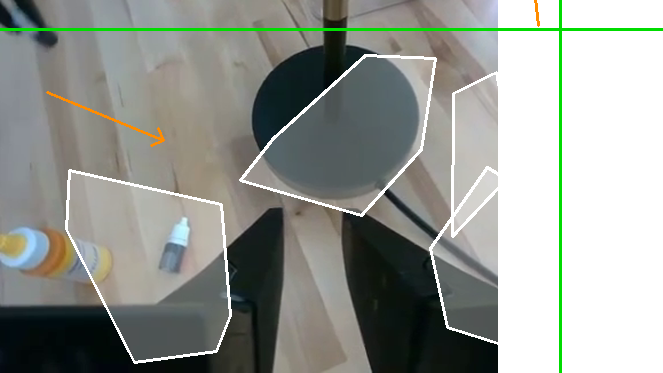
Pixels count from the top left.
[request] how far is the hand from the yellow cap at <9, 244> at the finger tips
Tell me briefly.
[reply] My estimate: 23.7 cm.
